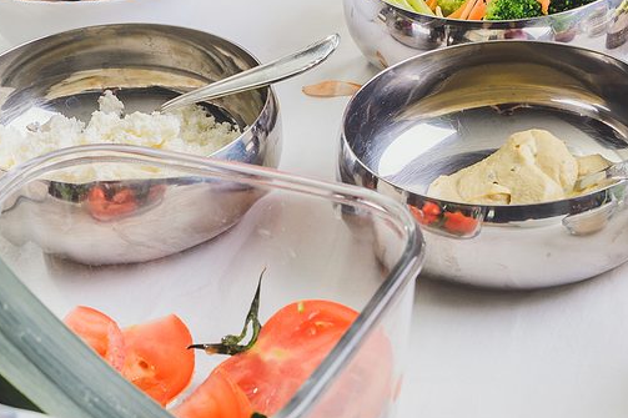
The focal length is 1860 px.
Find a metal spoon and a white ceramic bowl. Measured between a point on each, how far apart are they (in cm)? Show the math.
Metal spoon: at (260, 74), depth ~ 81.3 cm
White ceramic bowl: at (61, 10), depth ~ 88.6 cm
Offset in the image plane ~ 10.2 cm
Depth offset = 88.6 - 81.3 = 7.3 cm
Distance = sqrt(offset in the image plane**2 + depth offset**2) = sqrt(10.2**2 + 7.3**2) = 12.5 cm
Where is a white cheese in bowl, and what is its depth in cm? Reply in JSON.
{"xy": [104, 132], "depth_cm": 78.3}
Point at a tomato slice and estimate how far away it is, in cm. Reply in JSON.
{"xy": [287, 352], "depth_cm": 66.6}
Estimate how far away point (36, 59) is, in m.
0.85
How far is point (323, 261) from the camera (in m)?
0.69
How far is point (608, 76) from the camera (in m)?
0.81
